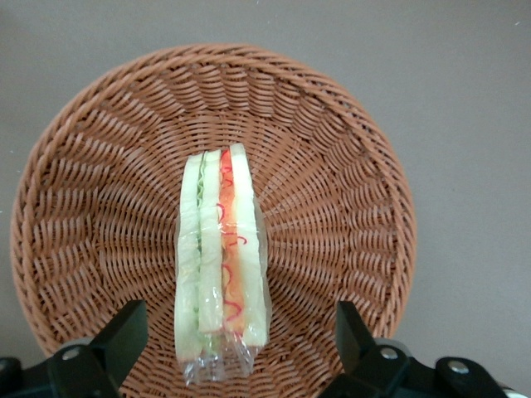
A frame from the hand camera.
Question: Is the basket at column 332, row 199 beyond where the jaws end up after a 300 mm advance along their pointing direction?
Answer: no

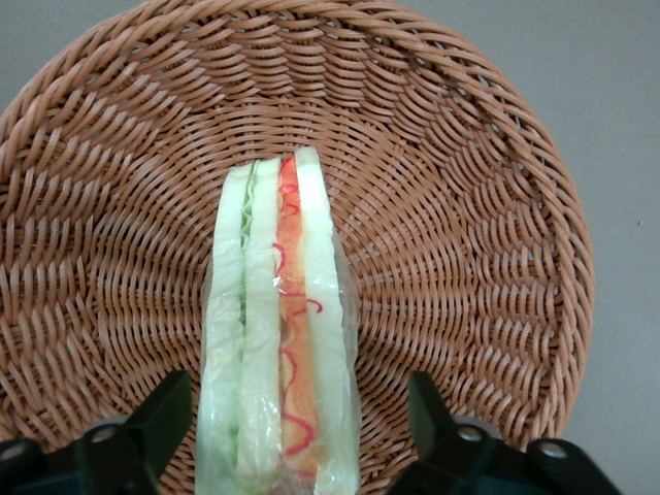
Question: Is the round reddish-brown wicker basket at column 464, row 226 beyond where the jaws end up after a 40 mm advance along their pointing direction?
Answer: yes

